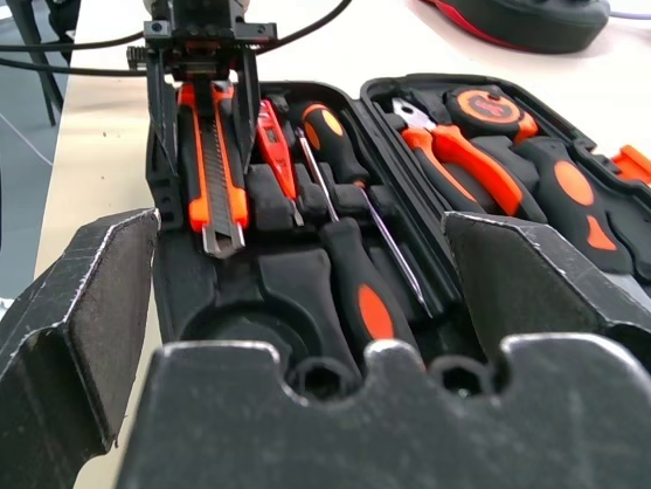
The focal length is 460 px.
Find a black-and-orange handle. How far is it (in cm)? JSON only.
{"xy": [480, 110], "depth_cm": 33.3}
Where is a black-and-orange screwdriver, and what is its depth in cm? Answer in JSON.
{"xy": [372, 315], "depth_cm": 19.6}
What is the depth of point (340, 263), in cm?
21.6
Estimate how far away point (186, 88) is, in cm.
27.0
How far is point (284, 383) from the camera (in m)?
0.050
